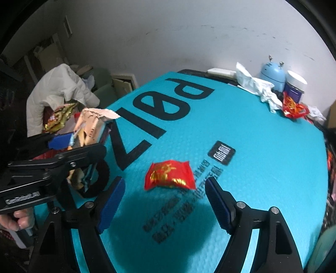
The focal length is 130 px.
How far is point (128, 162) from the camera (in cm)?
21.4
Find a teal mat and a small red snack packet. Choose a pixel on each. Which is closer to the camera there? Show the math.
Teal mat: at (262, 146), depth ≈ 18.1 cm
Small red snack packet: at (170, 175), depth ≈ 15.5 cm
Comparison: 15.5 < 18.1
Answer: small red snack packet
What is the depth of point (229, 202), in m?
0.07
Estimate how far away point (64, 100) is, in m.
0.51
